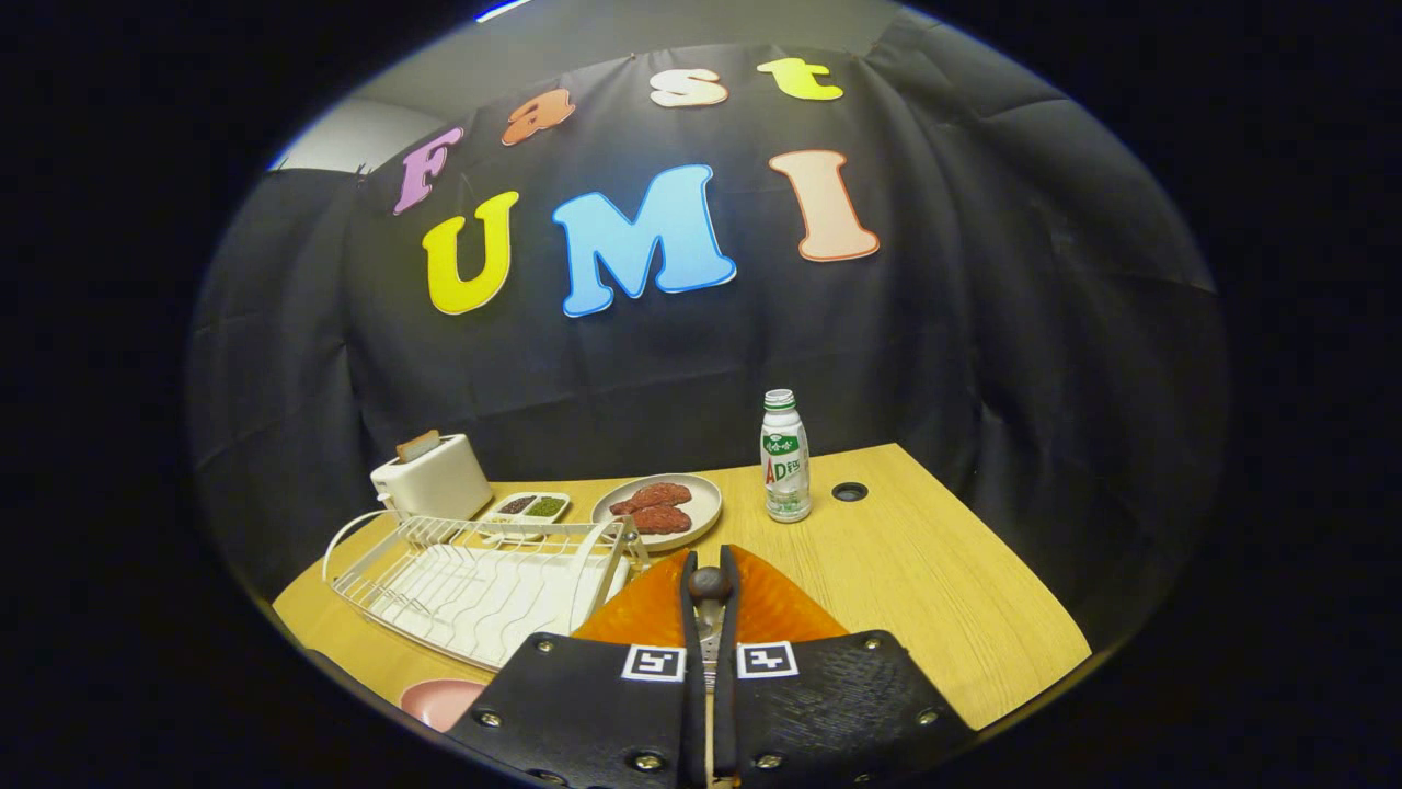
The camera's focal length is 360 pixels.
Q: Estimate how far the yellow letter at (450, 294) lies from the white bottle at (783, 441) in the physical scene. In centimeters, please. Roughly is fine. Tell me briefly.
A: That's roughly 80 cm.
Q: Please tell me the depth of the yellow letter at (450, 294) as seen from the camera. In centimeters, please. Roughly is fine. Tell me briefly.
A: That's 63 cm.
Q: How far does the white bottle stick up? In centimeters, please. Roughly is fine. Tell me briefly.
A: It stands 20 cm high.
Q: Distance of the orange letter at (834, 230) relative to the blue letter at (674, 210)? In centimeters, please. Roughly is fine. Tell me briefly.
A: That's roughly 30 cm.
